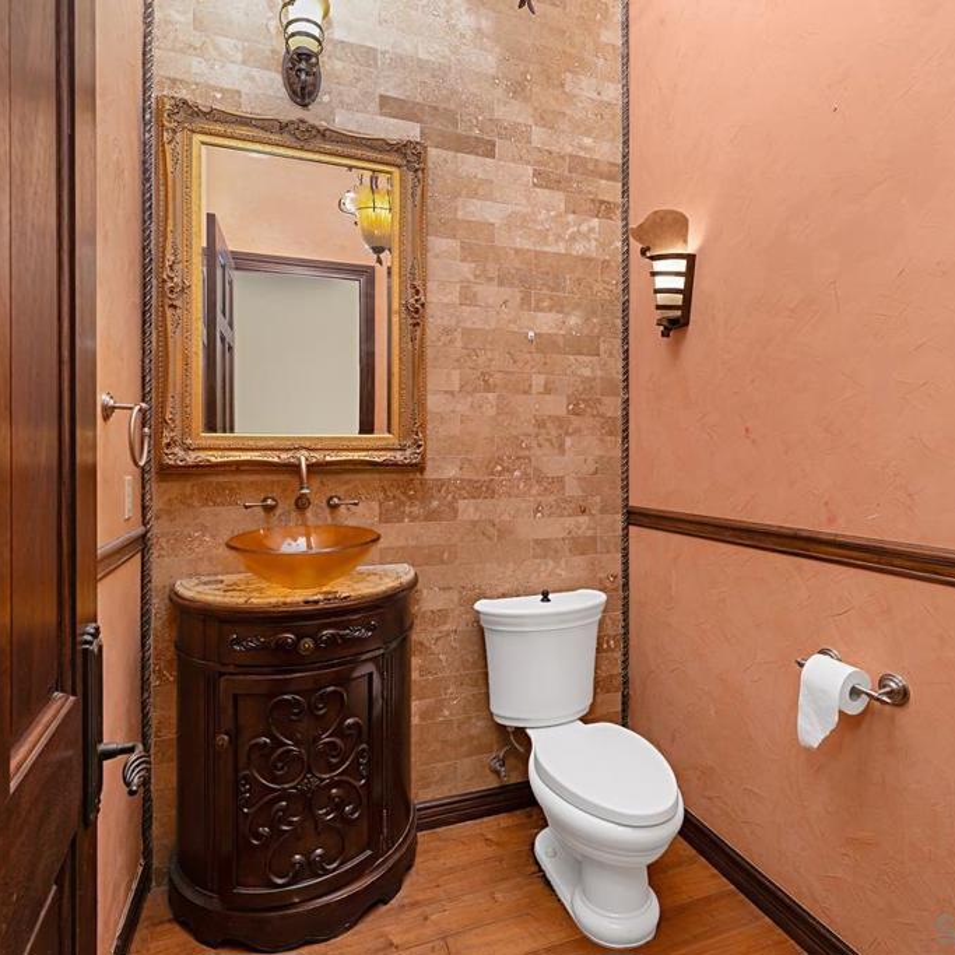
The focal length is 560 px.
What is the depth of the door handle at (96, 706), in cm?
71.2
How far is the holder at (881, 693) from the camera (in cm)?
125.5
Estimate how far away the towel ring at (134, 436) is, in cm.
128.0
